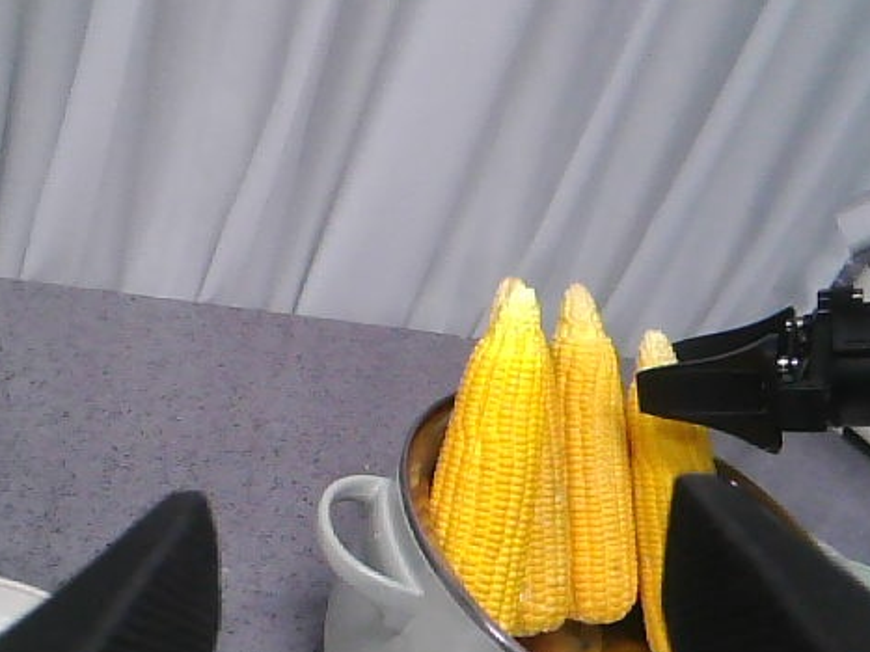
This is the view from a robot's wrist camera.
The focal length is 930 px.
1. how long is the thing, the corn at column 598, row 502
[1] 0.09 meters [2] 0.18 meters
2
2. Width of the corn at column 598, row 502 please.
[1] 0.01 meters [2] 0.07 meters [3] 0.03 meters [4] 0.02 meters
3
